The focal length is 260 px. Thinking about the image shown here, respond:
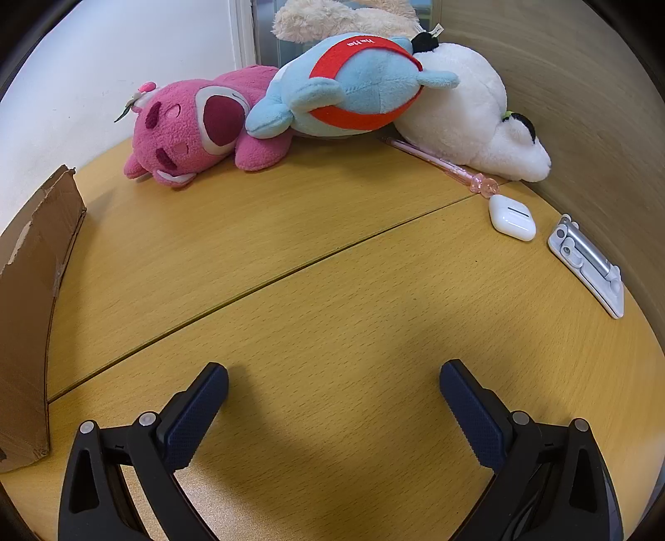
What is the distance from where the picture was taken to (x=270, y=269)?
0.484ft

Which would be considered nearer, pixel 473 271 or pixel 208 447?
pixel 208 447

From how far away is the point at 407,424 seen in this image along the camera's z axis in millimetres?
97

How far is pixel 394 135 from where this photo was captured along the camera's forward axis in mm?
261

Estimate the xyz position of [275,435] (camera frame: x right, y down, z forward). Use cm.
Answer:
(-2.4, 6.2, 9.5)

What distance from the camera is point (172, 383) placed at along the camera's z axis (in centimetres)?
10.5

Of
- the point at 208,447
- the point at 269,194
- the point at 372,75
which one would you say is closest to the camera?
the point at 208,447

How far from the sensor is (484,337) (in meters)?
0.121

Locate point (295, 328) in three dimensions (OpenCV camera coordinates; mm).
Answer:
(-18, 20, 125)

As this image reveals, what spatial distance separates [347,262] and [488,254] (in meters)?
0.102

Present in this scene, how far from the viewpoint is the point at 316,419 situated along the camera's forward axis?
0.100 metres

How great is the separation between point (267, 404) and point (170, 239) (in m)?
0.145

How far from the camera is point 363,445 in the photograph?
0.093 m

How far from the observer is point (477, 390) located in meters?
0.078

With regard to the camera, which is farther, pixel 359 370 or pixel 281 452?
pixel 359 370

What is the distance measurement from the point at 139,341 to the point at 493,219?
26.3cm

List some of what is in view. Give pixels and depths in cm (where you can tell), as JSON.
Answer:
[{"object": "red band", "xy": [359, 121]}, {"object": "white earbud case", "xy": [512, 217], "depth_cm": 16.0}, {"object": "white plush", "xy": [469, 116], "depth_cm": 17.9}, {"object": "folded silver phone stand", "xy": [587, 266]}, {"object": "wooden table", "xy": [332, 270], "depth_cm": 14.7}, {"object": "cardboard box", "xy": [29, 311]}]

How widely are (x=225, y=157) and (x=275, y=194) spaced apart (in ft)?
0.336
